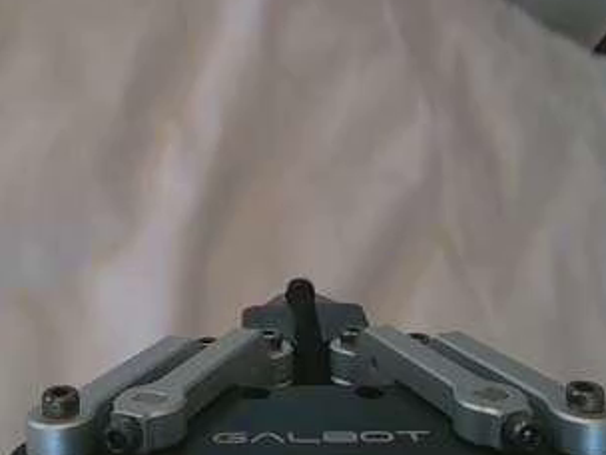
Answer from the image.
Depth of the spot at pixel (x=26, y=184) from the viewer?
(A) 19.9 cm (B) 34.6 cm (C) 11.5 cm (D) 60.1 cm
(B) 34.6 cm
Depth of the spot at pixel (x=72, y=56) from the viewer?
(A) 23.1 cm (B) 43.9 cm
(B) 43.9 cm
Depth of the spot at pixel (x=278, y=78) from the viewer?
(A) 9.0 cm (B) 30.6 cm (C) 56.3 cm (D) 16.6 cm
(C) 56.3 cm
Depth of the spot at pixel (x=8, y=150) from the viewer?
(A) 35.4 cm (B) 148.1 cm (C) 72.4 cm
(A) 35.4 cm
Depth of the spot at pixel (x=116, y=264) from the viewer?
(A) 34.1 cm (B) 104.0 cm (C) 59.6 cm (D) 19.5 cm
(A) 34.1 cm
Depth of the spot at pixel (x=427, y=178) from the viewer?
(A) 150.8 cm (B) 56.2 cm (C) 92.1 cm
(B) 56.2 cm
